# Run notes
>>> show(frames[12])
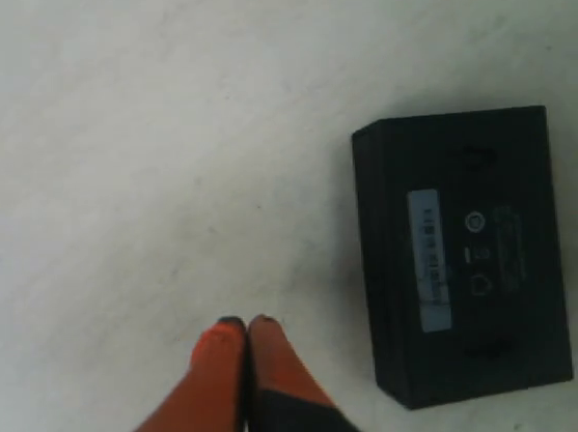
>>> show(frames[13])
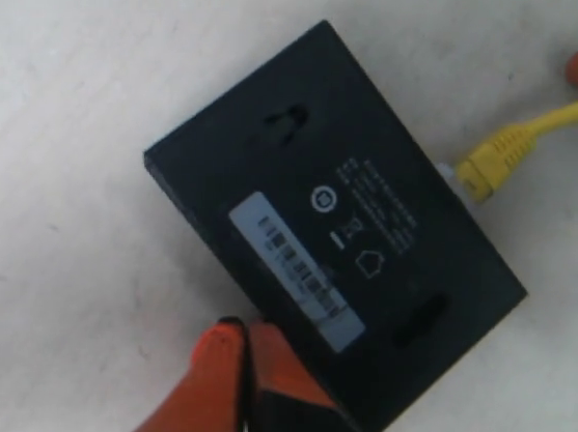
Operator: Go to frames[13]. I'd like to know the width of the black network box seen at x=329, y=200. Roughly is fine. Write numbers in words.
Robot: five centimetres
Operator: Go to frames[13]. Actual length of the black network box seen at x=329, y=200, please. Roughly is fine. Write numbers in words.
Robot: eight centimetres
